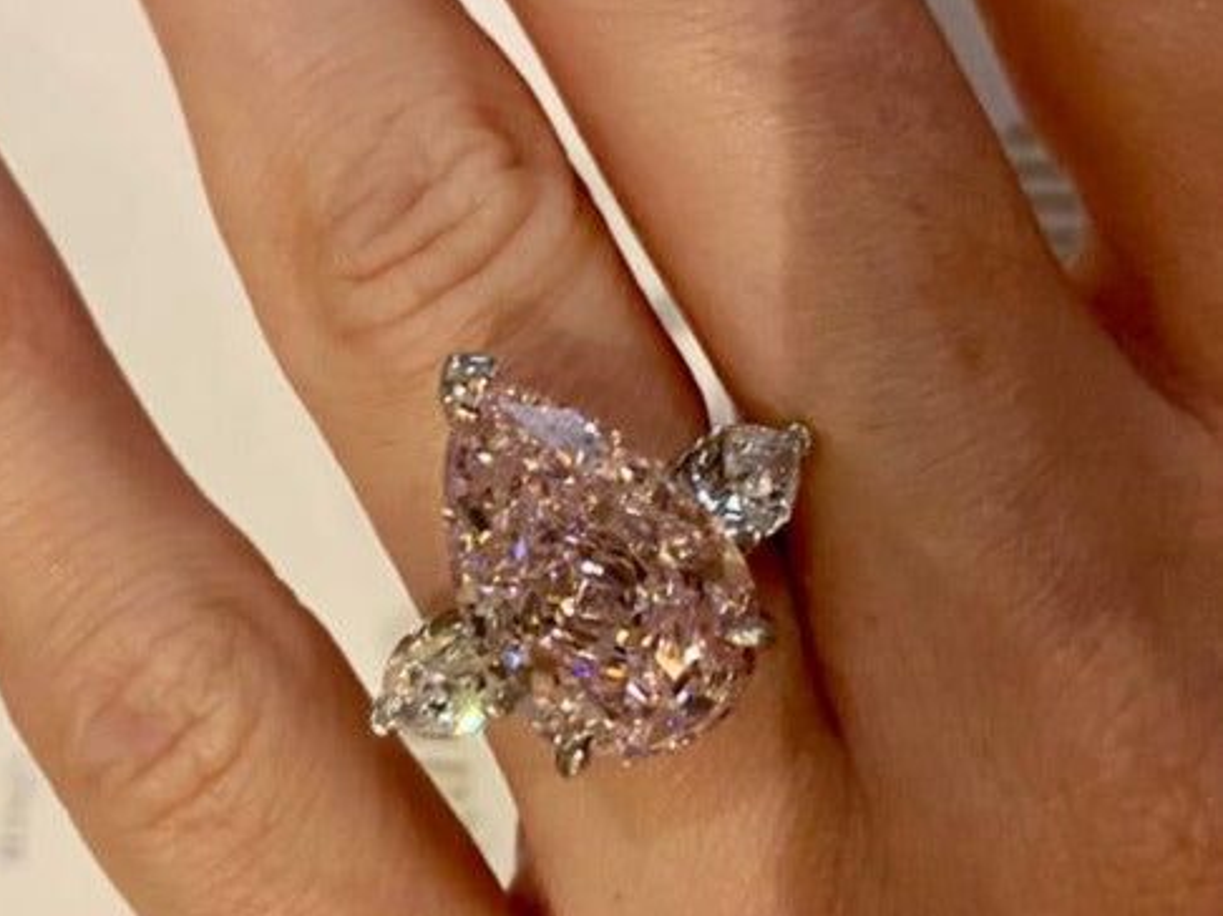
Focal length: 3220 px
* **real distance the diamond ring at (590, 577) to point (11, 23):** 3.3 in
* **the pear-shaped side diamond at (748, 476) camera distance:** 5.9 in
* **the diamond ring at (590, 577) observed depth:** 5.8 in
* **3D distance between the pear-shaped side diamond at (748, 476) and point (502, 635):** 0.5 in
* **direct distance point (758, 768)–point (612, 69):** 1.4 in
